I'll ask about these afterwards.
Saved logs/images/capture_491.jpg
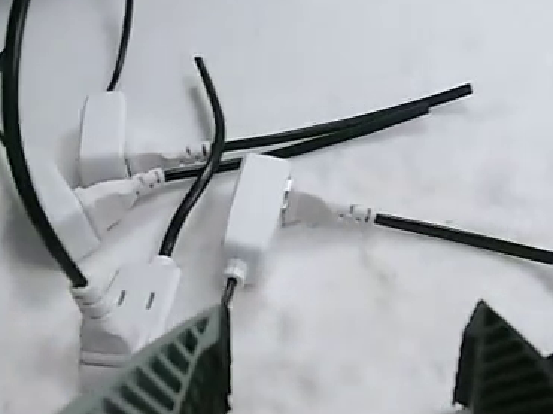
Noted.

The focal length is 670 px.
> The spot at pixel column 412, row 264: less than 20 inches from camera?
Yes.
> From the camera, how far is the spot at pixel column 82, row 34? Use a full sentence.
In camera coordinates, the spot at pixel column 82, row 34 has a depth of 15.8 inches.
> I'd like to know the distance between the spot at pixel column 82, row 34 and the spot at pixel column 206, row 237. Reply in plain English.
Straight-line distance, the spot at pixel column 82, row 34 to the spot at pixel column 206, row 237: 7.0 inches.
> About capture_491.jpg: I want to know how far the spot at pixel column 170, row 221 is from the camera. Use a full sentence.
Looking through the camera, the spot at pixel column 170, row 221 is about 12.0 inches away.
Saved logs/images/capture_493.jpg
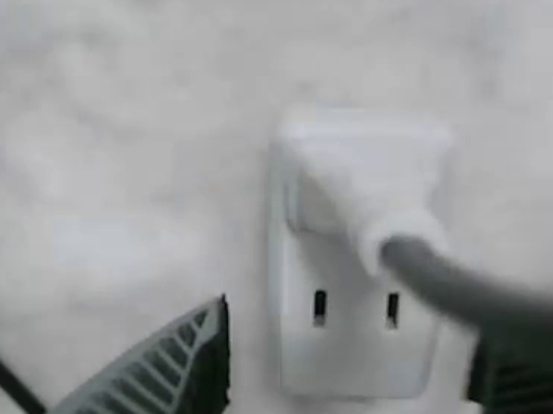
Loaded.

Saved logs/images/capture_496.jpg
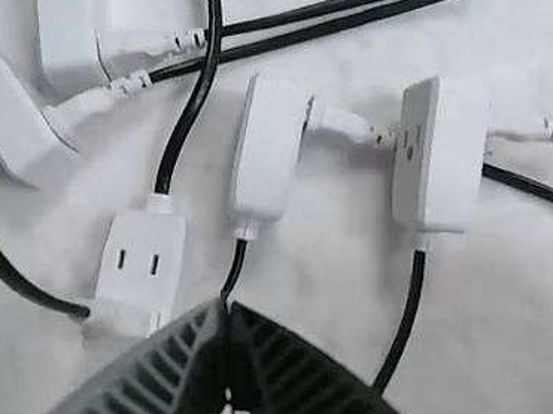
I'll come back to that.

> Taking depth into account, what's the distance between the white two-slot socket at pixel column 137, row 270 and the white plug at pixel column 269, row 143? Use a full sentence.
The white plug at pixel column 269, row 143 lies at a distance from the white two-slot socket at pixel column 137, row 270 of about 2.4 inches.
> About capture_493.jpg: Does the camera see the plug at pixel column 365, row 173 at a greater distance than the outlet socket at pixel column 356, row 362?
No.
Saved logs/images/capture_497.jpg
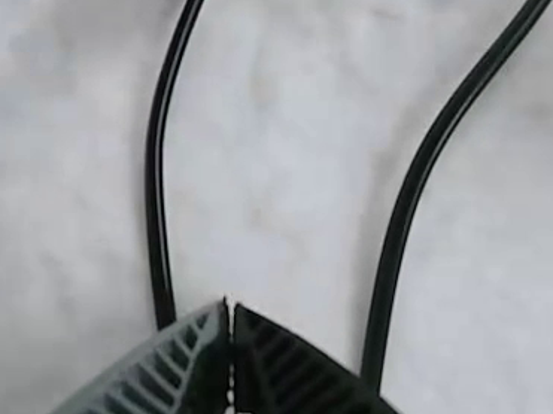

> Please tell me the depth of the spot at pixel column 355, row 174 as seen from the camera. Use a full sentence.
The camera depth at the spot at pixel column 355, row 174 is 5.7 inches.
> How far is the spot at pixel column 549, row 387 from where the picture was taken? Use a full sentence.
From the viewpoint of this photo, the spot at pixel column 549, row 387 is 5.2 inches away.
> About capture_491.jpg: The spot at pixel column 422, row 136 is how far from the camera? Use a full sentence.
Looking through the camera, the spot at pixel column 422, row 136 is about 12.5 inches away.
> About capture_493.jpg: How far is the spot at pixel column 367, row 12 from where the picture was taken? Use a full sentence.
The range from the camera to the spot at pixel column 367, row 12 is 4.6 inches.
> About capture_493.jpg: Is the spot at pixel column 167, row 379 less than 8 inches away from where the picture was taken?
Yes.
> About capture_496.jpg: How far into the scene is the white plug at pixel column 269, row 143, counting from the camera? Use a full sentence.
Measured from the camera, the white plug at pixel column 269, row 143 is 8.8 inches away.
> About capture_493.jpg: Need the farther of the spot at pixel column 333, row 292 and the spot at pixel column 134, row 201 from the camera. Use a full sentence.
Of the spot at pixel column 333, row 292 and the spot at pixel column 134, row 201, the more remote from the camera is the spot at pixel column 134, row 201.
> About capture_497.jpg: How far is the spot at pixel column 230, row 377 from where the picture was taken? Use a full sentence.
Judging by eye, the spot at pixel column 230, row 377 is 4.9 inches from the camera.
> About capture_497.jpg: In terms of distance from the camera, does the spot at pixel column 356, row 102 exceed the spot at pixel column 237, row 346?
Yes.
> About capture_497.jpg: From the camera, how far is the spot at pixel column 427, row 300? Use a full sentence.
The spot at pixel column 427, row 300 appears at a camera distance of 5.5 inches.
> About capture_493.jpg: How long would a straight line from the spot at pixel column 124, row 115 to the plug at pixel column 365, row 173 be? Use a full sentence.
Between the spot at pixel column 124, row 115 and the plug at pixel column 365, row 173, the distance is 2.2 inches.
